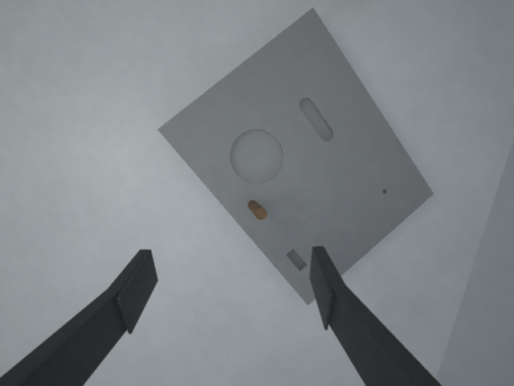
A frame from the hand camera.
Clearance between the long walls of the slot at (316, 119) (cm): 1.2
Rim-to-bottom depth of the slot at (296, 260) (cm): 0.7
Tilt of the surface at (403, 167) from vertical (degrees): 90
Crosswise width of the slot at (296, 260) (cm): 0.9
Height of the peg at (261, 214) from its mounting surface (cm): 4.2
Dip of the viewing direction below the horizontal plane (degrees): 80
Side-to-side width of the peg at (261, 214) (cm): 0.8
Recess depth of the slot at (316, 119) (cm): 0.4
